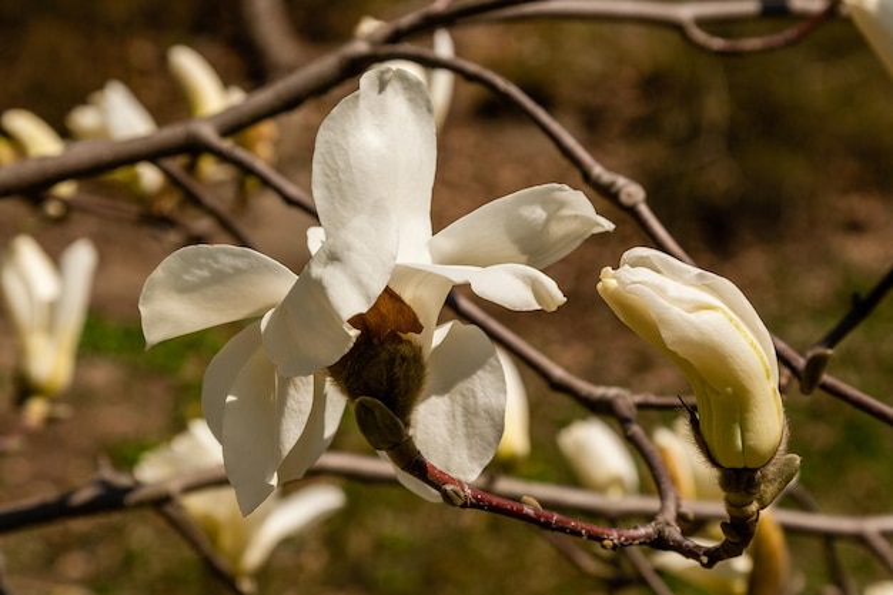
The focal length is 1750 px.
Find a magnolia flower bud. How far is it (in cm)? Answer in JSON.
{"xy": [706, 350], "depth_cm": 44.9}
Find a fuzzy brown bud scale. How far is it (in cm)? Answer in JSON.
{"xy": [384, 357], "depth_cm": 46.2}
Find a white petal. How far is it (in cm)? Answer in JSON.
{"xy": [253, 414], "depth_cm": 45.6}
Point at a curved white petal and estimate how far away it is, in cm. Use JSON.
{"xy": [378, 157], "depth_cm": 45.6}
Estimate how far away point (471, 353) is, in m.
0.47
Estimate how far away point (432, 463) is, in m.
0.47
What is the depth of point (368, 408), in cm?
45.3
